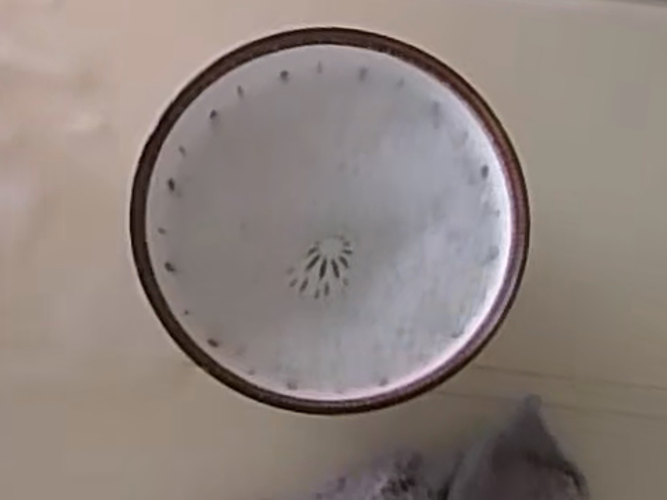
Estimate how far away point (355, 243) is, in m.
0.323
